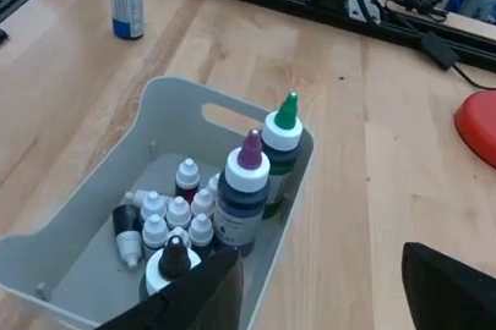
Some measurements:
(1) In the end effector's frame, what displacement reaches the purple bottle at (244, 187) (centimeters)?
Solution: In gripper coordinates, the offset from the fingertips to the purple bottle at (244, 187) is 3.7 centimeters to the left, 3.0 centimeters down and 14.0 centimeters forward.
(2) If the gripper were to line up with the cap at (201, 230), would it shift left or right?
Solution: The cap at (201, 230)? left.
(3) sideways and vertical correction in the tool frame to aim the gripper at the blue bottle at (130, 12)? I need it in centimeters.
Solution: The alignment correction needed for the blue bottle at (130, 12) in the tool frame is 18.1 centimeters to the left and 8.9 centimeters up.
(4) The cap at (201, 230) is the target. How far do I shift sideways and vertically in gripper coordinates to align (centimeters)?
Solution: The in-plane displacement from the gripper axis to the cap at (201, 230) amounts to 7.0 centimeters to the left and 6.7 centimeters down.
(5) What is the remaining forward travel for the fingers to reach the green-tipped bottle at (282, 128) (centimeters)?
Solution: Estimated 17.0 centimeters.
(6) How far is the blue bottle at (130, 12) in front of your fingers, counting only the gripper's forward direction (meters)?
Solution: About 0.374 meters, forward only.
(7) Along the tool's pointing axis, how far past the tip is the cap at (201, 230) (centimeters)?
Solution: 15.3 centimeters.
